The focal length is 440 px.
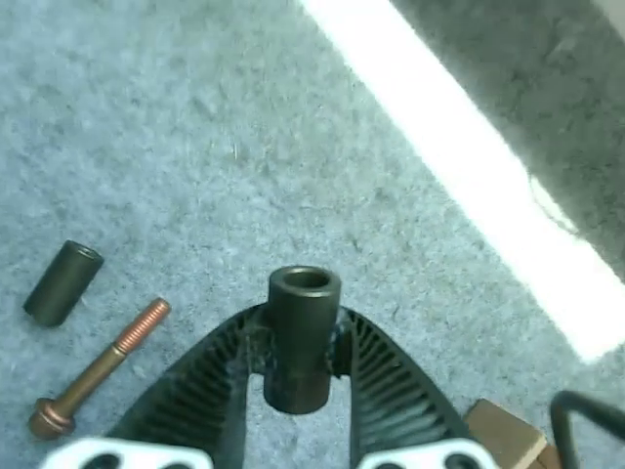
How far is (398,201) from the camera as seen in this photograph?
239 millimetres

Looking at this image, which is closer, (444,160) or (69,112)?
(69,112)

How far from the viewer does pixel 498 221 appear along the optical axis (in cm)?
25.1

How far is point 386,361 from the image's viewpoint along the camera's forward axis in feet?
0.334

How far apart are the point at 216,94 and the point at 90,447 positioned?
18.2 cm

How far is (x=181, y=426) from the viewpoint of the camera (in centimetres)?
8.2

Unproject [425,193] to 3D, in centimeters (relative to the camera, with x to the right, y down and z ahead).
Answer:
(5.6, -2.3, 24.2)

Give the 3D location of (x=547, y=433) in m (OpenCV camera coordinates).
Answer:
(0.128, 0.114, 0.253)

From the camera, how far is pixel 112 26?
21.0 cm

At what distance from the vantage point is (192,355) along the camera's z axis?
0.101 m

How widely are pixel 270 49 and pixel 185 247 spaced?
0.110 m

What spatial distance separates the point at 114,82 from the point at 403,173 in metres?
0.151

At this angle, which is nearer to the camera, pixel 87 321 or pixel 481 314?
pixel 87 321

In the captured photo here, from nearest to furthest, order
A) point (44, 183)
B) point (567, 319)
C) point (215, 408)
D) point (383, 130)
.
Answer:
1. point (215, 408)
2. point (44, 183)
3. point (383, 130)
4. point (567, 319)

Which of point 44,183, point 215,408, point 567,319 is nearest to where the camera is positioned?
point 215,408

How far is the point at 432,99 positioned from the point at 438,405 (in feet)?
0.633

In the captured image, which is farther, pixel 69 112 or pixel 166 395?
pixel 69 112

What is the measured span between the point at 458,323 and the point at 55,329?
20.3cm

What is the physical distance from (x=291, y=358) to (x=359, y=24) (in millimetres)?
190

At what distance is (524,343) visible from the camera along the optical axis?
0.829 feet

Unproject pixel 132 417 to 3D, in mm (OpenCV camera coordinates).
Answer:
(-36, 34, 82)

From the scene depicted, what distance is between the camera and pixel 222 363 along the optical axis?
10.0 cm

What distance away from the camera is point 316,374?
117 mm
